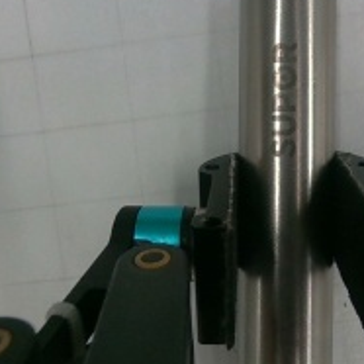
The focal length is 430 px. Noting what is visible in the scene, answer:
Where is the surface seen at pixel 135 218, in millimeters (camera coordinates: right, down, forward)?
(-8, 6, 77)

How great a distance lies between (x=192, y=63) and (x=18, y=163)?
53 millimetres

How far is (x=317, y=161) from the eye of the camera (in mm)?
81

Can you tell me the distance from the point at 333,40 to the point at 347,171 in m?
0.028

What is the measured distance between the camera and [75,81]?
11.4cm

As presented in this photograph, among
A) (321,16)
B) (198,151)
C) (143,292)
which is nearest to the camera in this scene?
(143,292)

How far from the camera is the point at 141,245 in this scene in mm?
70

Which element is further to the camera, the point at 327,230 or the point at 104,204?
the point at 104,204

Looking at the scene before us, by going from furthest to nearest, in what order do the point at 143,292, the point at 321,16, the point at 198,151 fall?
1. the point at 198,151
2. the point at 321,16
3. the point at 143,292

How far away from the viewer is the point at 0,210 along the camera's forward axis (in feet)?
0.393

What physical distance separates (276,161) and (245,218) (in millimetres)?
14

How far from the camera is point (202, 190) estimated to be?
0.087 m

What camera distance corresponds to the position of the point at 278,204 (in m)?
0.081

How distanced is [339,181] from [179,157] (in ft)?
0.145

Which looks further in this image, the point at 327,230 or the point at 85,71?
the point at 85,71

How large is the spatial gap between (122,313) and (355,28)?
0.287 ft

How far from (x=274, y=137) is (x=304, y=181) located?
0.033ft

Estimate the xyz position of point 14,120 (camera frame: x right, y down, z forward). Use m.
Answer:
(-0.043, -0.016, 0.117)

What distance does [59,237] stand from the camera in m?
0.118

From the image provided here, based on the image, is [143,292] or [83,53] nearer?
[143,292]

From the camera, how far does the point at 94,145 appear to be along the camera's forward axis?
114 mm

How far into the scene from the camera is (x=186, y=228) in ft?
0.245

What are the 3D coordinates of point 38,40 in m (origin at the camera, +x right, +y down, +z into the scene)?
(-0.036, -0.037, 0.115)
